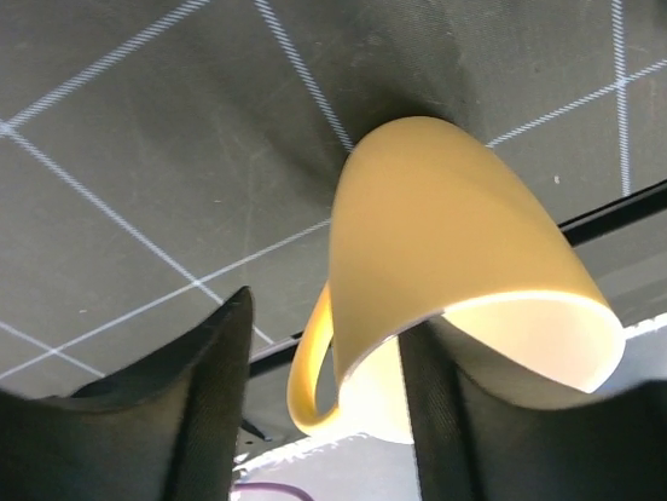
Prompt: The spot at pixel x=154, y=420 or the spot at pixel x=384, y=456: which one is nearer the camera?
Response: the spot at pixel x=154, y=420

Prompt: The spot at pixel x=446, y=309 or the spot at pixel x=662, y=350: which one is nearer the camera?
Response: the spot at pixel x=446, y=309

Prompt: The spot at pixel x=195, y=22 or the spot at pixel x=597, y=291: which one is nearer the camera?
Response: the spot at pixel x=597, y=291

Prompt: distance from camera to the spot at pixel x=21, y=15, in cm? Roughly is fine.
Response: ~14 cm

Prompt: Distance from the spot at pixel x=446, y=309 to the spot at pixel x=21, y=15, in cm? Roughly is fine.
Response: ~16 cm

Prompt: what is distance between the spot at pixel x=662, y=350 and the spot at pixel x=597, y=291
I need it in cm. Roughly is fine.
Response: ~30 cm

